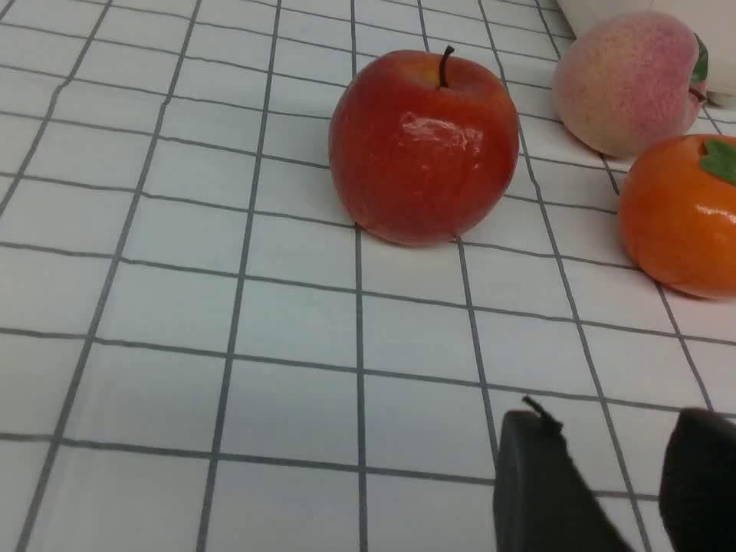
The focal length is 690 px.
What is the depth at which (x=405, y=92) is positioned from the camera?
0.260 m

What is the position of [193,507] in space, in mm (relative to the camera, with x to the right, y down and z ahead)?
(-51, 68, 201)

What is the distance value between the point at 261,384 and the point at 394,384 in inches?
1.95

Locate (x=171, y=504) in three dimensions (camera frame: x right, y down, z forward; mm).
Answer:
(-57, 67, 200)

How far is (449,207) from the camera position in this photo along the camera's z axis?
272 millimetres

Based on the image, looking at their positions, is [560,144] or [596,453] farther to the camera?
[560,144]

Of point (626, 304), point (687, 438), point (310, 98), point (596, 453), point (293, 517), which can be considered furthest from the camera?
point (310, 98)

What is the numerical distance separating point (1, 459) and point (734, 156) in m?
0.301

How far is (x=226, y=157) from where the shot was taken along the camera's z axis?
1.065ft

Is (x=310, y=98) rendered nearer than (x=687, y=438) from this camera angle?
No

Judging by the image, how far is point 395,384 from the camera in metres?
0.255

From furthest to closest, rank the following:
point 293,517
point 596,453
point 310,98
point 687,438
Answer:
point 310,98
point 596,453
point 293,517
point 687,438

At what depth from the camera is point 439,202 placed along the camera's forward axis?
0.885 feet

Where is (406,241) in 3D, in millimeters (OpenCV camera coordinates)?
(16, -14, 294)

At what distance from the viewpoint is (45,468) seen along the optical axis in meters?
0.198

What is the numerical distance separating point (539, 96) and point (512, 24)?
0.105 m

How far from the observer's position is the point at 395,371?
25.9 centimetres

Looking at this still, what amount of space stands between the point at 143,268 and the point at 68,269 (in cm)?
2.7

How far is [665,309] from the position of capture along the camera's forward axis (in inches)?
12.40

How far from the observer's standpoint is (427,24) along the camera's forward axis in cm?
47.7

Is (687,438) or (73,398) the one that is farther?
(73,398)

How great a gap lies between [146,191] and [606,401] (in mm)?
208

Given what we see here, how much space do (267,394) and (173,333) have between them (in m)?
0.041
